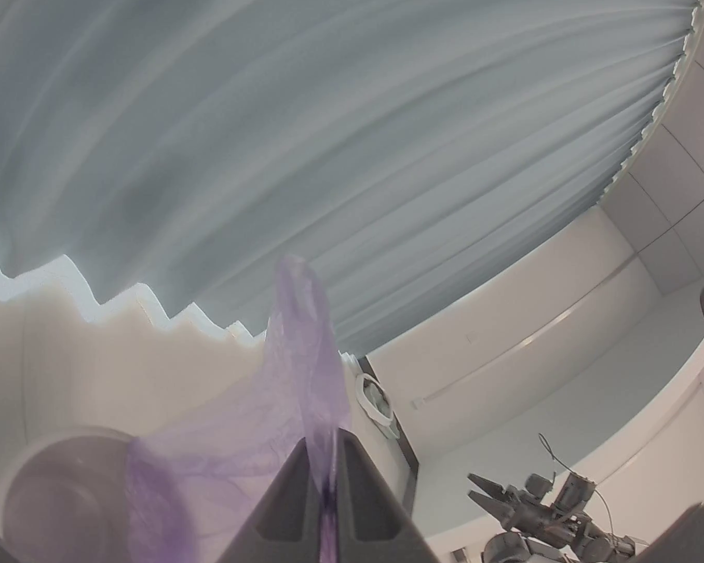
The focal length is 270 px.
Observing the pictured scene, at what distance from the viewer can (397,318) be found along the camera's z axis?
161.0 cm

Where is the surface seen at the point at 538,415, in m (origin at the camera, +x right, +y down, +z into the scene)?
(1.325, 0.908, 1.553)

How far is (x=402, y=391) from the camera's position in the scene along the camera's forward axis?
1.97 metres

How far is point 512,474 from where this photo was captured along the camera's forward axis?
3.701 feet

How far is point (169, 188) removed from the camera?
1.201ft

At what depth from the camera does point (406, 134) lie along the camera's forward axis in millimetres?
540

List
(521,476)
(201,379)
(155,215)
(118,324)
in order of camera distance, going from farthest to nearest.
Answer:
1. (521,476)
2. (201,379)
3. (118,324)
4. (155,215)

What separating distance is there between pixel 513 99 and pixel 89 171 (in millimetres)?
862

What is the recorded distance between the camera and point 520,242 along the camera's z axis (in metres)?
1.52

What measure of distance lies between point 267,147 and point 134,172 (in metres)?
0.23

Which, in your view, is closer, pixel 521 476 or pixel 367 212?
pixel 367 212

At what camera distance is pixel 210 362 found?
73.7cm

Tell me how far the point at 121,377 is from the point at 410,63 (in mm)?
818

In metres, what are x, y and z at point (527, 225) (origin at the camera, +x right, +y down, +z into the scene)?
(0.966, -0.310, 1.341)

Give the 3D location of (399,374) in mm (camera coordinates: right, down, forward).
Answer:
(377, 718, 2002)

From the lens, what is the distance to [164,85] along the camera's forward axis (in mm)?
245

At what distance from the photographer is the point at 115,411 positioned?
37.7 cm

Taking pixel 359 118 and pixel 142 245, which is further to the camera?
pixel 359 118

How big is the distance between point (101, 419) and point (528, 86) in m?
1.18

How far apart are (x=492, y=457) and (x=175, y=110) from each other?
6.841ft

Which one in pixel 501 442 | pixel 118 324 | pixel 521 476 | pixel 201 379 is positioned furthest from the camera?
pixel 501 442

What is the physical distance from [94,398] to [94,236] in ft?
1.04

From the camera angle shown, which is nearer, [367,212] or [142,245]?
[142,245]
